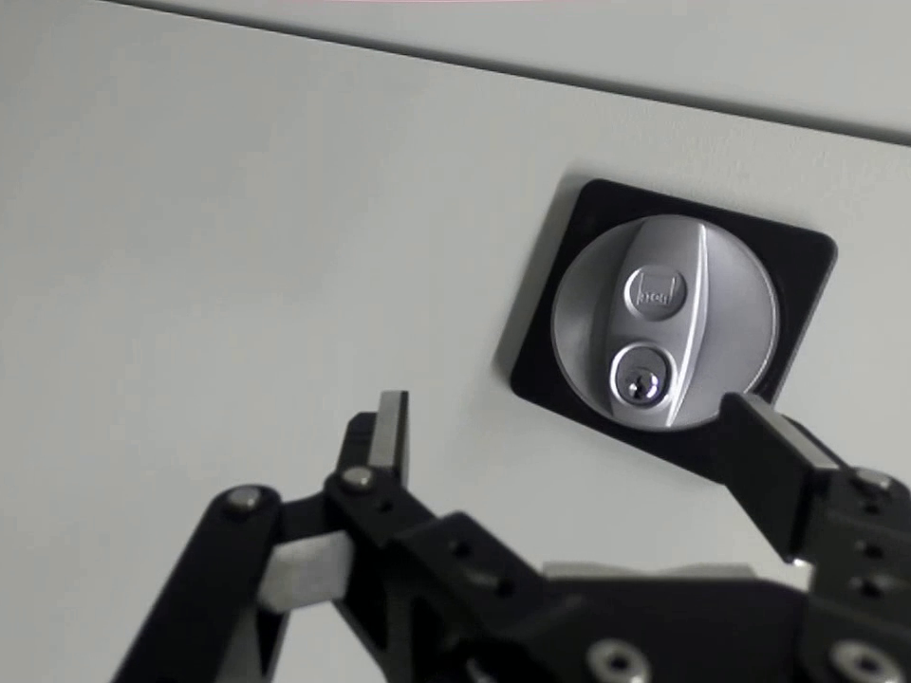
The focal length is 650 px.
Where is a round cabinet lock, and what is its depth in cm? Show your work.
Pixel: (665, 302)
Edge pixels: (573, 389), (753, 254)
Size in pixels = √((753 − 573)² + (389 − 254)²) = 225 px
Real size ≈ 7.6 cm
Depth = focal length × real size / size in pixels = 650 × 7.6 / 225 = 22.0 cm
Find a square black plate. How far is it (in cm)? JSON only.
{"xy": [796, 252], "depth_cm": 21.5}
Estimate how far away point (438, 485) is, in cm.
26.5
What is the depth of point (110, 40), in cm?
38.7
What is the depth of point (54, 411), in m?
0.38
